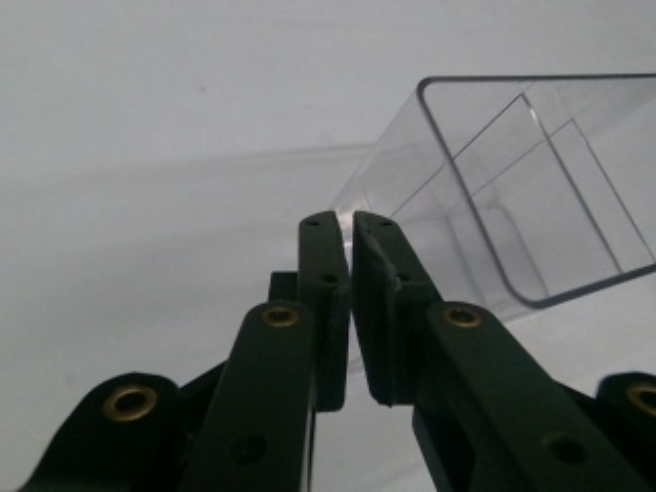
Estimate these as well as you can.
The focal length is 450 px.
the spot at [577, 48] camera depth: 348 mm
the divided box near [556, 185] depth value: 195 mm
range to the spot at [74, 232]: 165 mm
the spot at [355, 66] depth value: 253 mm
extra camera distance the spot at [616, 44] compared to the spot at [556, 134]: 209 mm
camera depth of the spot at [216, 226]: 186 mm
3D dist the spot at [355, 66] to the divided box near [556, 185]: 127 mm
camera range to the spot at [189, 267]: 176 mm
